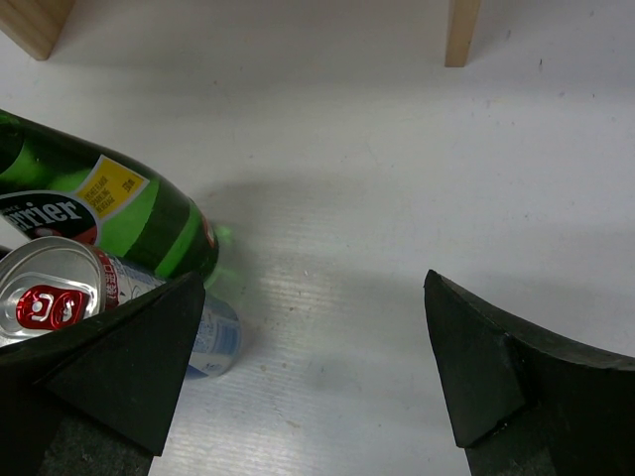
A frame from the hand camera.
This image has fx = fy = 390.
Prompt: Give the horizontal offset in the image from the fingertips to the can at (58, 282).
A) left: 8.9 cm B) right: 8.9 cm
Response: A

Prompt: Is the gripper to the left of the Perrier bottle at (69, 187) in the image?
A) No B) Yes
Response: A

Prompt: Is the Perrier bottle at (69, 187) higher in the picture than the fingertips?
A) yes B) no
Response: A

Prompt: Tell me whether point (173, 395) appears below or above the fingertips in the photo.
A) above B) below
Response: B

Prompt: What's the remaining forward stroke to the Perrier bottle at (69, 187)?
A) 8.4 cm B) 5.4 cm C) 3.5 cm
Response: C

